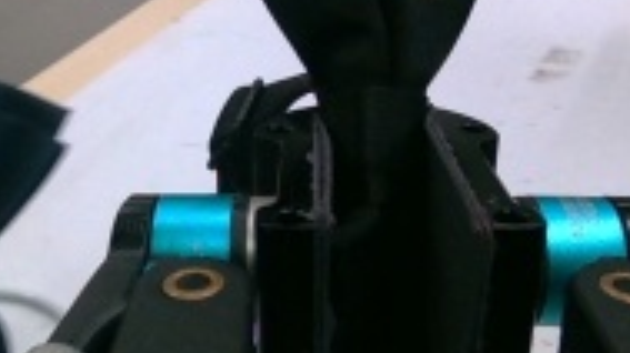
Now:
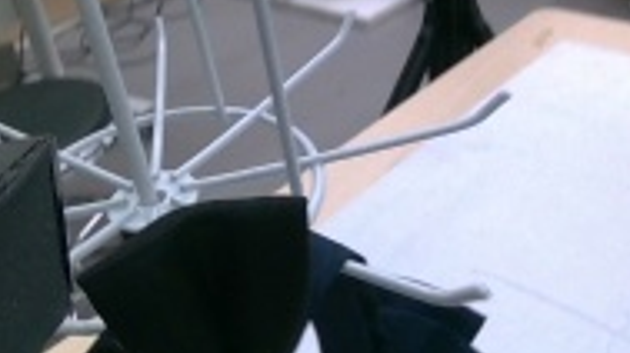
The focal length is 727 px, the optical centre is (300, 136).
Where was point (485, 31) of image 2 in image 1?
out of view
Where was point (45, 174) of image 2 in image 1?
on the gripper
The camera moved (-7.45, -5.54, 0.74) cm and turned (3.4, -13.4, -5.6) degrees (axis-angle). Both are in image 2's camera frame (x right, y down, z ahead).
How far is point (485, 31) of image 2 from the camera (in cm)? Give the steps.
Match in image 1: out of view, so can't triangulate
Estimated depth ~ 159.6 cm
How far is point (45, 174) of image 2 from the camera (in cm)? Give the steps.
Match in image 1: it moves with the camera, so can't triangulate
Estimated depth ~ 9.0 cm
